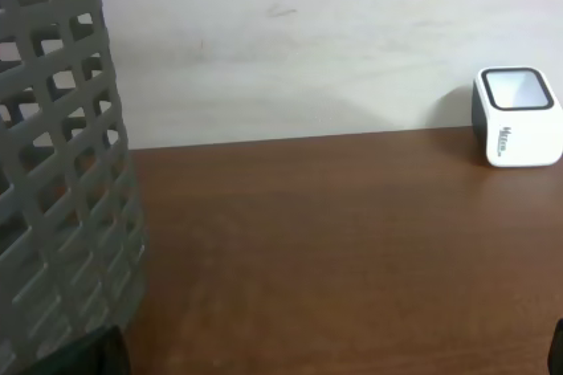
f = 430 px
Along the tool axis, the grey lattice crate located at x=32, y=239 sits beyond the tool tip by 11.5 centimeters.
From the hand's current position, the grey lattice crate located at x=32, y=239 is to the left.
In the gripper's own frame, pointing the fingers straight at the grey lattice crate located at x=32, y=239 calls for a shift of 15.8 centimeters left and 4.5 centimeters down.
